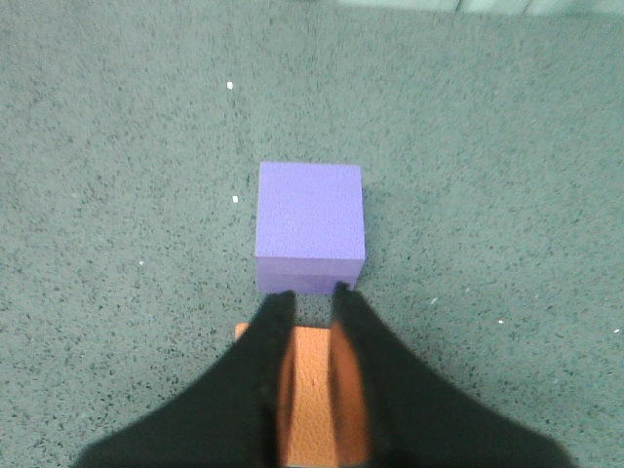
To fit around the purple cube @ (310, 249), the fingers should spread 2.4 inches.
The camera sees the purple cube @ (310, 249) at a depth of 10.3 inches.
